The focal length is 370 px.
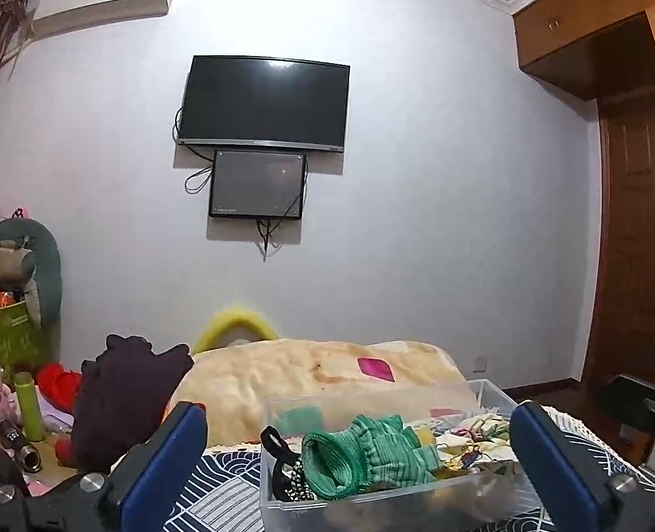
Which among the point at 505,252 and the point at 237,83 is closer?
the point at 237,83

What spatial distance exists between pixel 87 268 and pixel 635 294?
9.633 feet

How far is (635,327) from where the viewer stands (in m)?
1.574

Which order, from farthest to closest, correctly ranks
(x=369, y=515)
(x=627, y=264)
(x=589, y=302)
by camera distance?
(x=589, y=302), (x=627, y=264), (x=369, y=515)

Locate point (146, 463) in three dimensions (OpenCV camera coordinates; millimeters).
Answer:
(-46, 47, 73)

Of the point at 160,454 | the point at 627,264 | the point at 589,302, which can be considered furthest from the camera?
the point at 589,302

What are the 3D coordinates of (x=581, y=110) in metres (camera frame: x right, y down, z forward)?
(1.723, -1.145, 1.934)

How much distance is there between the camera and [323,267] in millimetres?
1669

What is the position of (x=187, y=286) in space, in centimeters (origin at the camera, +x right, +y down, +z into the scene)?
(-62.5, 8.0, 155.0)

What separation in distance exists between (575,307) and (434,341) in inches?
43.92

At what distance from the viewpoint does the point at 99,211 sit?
1.435 metres

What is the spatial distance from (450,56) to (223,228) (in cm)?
150.0

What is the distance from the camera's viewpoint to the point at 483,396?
1.261ft

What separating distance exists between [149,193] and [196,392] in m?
1.115

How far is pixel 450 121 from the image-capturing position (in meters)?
1.735

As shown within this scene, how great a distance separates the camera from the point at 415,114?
169.4 centimetres

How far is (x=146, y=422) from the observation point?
0.619 meters

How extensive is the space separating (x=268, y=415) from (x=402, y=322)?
150.3cm

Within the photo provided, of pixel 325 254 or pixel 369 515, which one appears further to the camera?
pixel 325 254

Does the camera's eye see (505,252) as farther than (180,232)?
Yes

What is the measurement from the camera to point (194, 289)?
1558mm

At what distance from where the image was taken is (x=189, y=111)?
143.1 centimetres

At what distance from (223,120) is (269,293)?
0.800 m
